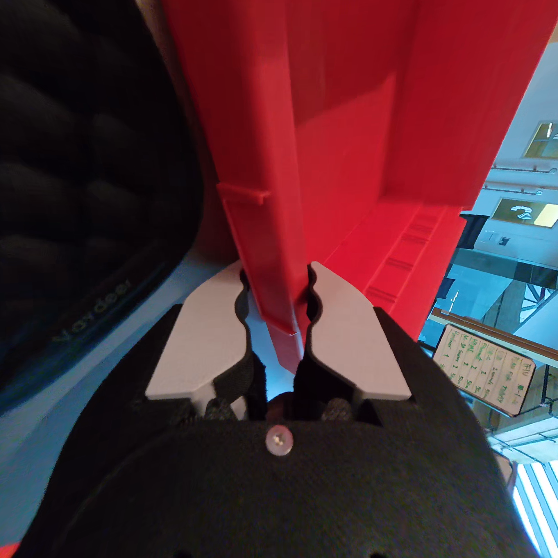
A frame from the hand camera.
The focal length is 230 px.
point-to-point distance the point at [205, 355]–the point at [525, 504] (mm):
8020
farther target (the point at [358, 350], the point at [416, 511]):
point at [358, 350]
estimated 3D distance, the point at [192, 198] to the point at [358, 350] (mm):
80
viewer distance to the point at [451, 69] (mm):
216
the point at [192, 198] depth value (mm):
87
